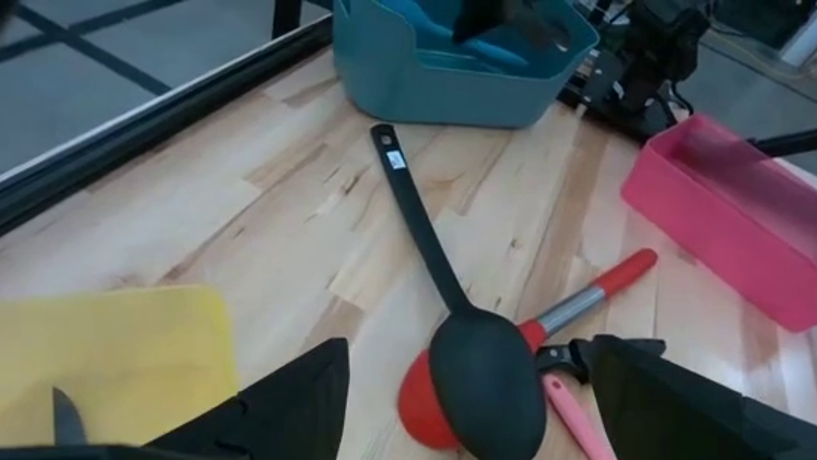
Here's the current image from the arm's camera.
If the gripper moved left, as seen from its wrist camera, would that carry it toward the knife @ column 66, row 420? yes
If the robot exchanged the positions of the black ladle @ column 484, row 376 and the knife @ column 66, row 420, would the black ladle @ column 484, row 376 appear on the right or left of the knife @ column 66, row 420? left
